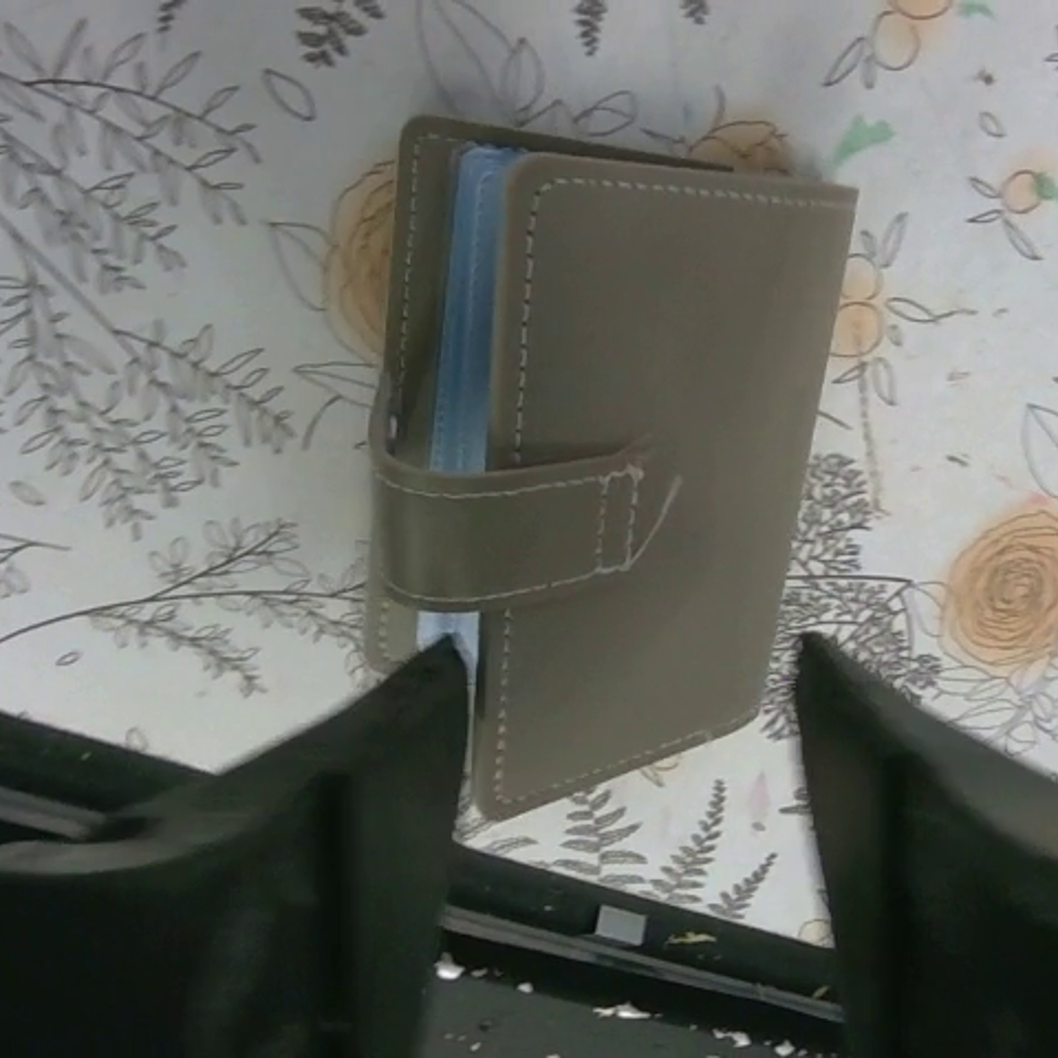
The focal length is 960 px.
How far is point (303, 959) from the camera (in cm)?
7.7
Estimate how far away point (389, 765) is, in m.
0.101
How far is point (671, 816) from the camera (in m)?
0.224
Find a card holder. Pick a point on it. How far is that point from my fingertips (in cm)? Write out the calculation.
Where the fingertips would meet: at (632, 657), depth ≈ 14.9 cm
Card holder: at (605, 541), depth ≈ 14.9 cm
Ahead = object depth - fingertip depth = 14.9 - 14.9 = 0.0 cm
Right of the fingertips ≈ -0.4 cm
Down from the fingertips ≈ -1.8 cm
Total distance = sqrt(ahead^2 + right^2 + down^2) = sqrt(0.0^2 + (-0.4)^2 + (-1.8)^2) = 1.8 cm
